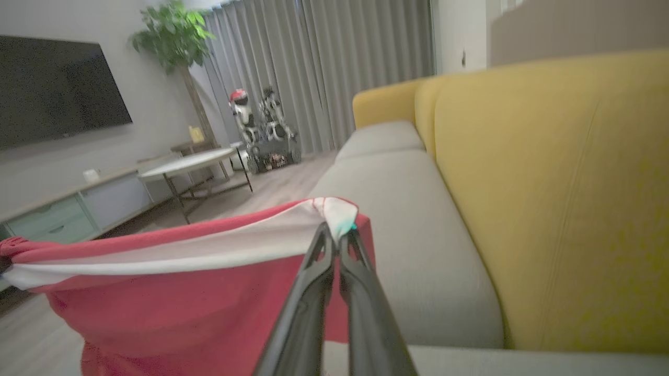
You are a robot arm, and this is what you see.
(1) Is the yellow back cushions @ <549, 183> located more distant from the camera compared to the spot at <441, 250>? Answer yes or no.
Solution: No.
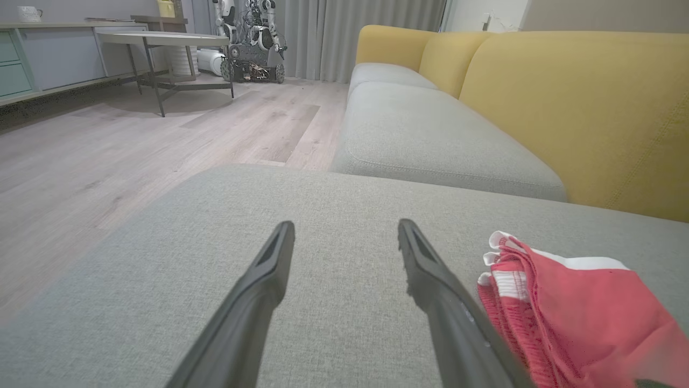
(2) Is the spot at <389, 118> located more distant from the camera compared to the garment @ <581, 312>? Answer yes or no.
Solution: Yes.
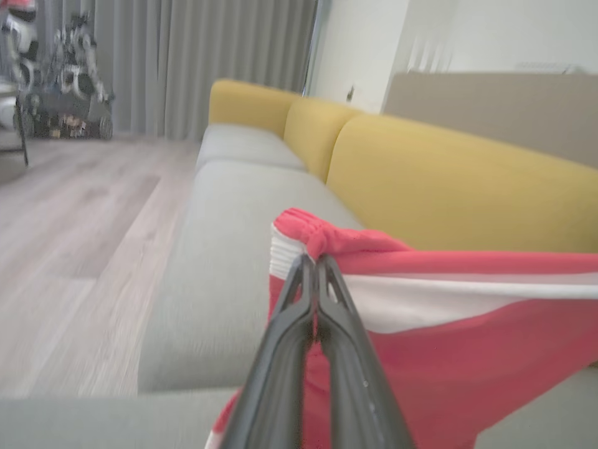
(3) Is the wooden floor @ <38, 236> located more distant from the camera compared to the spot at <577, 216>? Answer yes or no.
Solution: Yes.
